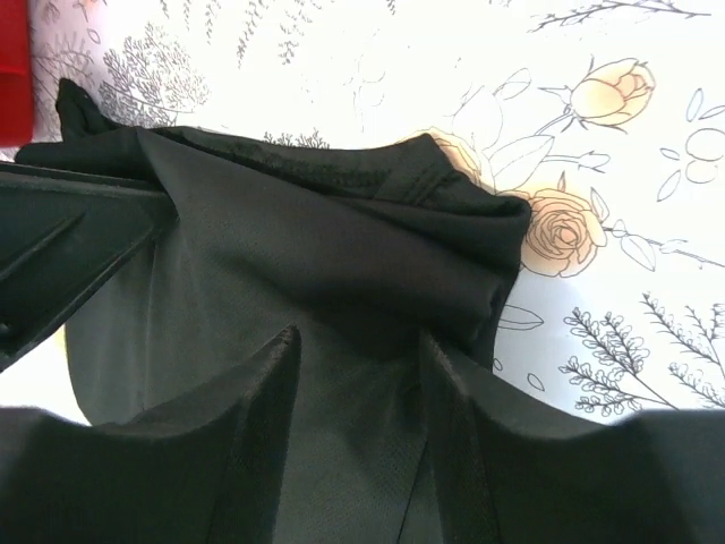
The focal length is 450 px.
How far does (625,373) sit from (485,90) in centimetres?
9.4

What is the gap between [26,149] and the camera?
192mm

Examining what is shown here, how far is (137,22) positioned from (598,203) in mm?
199

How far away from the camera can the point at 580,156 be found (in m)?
0.123

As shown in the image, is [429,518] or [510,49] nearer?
[510,49]

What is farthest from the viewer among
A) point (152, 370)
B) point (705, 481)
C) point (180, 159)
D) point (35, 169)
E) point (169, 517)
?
point (152, 370)

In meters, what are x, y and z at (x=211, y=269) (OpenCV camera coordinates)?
(-0.059, -0.003, 0.174)

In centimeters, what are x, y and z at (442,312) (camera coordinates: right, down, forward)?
(2.5, 1.1, 13.9)

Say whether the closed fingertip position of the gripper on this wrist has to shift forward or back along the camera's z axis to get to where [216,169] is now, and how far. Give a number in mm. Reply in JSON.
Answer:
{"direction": "forward", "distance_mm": 22}

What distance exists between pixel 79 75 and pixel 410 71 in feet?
0.591

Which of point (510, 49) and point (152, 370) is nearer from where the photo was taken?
point (510, 49)

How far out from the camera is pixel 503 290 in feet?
0.458

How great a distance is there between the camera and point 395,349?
0.156 m

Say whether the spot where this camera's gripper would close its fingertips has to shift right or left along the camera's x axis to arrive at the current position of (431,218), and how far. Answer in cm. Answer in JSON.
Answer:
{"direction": "right", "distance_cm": 2.3}

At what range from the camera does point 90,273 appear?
165mm

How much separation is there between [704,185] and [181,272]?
7.22 inches

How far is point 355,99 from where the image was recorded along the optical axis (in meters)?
0.151

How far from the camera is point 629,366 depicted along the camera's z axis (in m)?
0.131

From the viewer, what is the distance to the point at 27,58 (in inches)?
9.09

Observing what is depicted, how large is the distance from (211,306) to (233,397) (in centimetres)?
10.3

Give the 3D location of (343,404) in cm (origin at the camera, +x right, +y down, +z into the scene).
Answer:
(-0.7, 4.7, 16.6)

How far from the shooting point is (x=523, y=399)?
3.41 inches

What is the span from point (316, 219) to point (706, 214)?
11.0 centimetres

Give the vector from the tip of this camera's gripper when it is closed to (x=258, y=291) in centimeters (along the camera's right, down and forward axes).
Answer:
(-3.8, -1.4, 2.0)

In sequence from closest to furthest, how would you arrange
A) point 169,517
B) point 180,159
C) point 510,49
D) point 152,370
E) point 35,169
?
1. point 169,517
2. point 510,49
3. point 35,169
4. point 180,159
5. point 152,370

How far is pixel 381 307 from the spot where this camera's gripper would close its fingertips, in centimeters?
1.2

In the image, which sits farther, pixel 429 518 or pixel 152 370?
pixel 152 370
